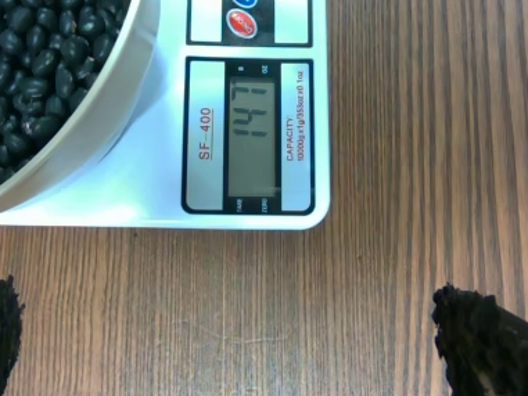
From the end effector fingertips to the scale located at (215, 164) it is 10cm.
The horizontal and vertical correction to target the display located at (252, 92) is 1cm right and 1cm up.
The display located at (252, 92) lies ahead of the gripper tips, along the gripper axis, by 12cm.
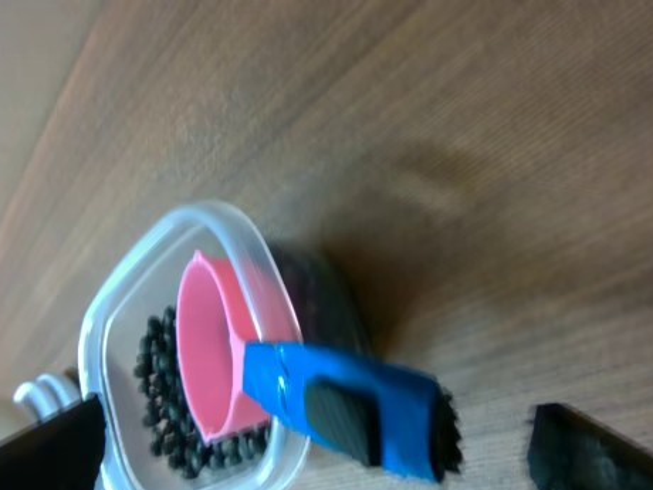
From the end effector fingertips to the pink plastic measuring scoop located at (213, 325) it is 13cm.
